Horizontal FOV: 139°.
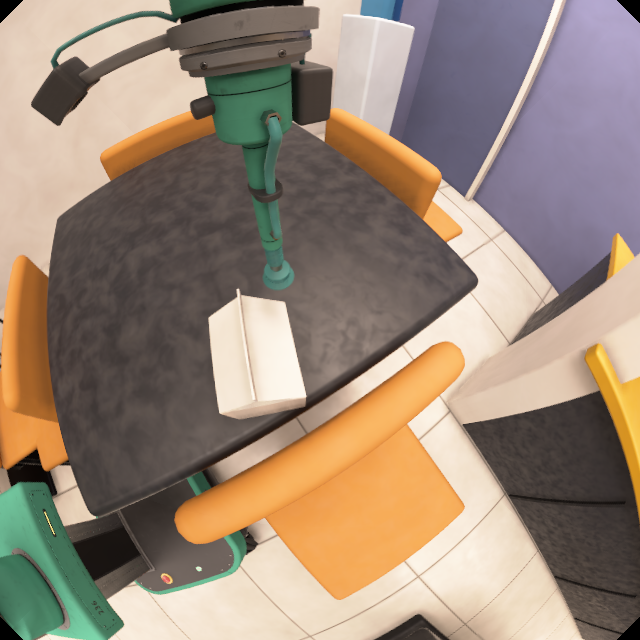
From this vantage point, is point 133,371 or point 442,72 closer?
point 133,371

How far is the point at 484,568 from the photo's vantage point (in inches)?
28.26

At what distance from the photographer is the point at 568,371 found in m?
0.470

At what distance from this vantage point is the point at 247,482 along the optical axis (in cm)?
23.7

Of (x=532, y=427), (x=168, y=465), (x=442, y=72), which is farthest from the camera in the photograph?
(x=442, y=72)

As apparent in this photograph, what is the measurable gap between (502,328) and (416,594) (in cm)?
152.4

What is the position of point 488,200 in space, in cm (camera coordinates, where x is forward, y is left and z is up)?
(169.7, -138.4, 98.1)

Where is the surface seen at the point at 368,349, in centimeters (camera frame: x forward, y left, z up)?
(39.9, -7.5, -4.5)

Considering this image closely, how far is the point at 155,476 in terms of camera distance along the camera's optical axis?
289 millimetres

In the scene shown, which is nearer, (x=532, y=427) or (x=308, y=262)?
(x=308, y=262)

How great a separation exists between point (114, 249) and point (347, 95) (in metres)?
1.531

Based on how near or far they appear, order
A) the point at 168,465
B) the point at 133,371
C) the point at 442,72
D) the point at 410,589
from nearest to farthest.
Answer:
the point at 168,465 → the point at 133,371 → the point at 410,589 → the point at 442,72

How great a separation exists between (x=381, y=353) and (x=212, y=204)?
0.475 m

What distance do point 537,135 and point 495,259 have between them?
994 mm

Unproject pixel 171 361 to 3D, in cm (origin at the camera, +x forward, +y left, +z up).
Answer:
(36.8, 23.5, -6.6)

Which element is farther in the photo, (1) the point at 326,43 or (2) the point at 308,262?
(1) the point at 326,43

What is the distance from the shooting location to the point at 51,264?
1.425ft

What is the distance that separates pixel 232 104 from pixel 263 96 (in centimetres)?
1.5

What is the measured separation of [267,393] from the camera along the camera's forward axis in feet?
0.809

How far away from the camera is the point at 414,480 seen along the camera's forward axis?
551 mm

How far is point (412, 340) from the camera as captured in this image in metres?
1.239

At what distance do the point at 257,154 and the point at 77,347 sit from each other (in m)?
0.515

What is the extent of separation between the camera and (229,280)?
0.436 metres
